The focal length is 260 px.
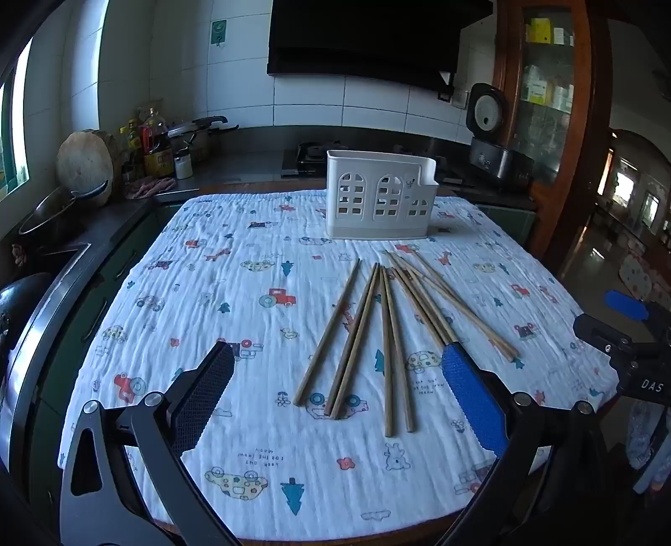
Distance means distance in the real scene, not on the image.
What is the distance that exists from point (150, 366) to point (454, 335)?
347 mm

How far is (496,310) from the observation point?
0.318 m

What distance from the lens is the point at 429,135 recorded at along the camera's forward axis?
1188 millimetres

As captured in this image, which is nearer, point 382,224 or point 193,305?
point 193,305

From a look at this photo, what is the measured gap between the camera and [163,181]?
2.222 feet

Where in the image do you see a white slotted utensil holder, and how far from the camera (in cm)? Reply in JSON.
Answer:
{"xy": [380, 195], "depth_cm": 40.3}

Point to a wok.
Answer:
(55,210)

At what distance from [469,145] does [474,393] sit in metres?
1.552

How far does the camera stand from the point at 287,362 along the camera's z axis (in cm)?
24.5

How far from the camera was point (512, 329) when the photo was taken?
0.953 feet

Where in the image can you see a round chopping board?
[84,162]

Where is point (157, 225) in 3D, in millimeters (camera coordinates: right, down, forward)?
(-609, -156, 708)

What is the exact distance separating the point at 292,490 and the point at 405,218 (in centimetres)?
42.1

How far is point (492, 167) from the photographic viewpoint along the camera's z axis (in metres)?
0.933

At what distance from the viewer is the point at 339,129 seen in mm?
1101

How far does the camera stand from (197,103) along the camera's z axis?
0.902 metres

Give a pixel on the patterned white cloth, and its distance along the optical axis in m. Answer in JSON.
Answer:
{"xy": [235, 294], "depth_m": 0.317}

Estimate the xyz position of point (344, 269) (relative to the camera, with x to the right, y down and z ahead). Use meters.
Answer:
(0.009, -0.004, 0.374)

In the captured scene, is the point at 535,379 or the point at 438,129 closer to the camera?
the point at 535,379

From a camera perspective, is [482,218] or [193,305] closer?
[193,305]

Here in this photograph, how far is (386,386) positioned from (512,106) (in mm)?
1508
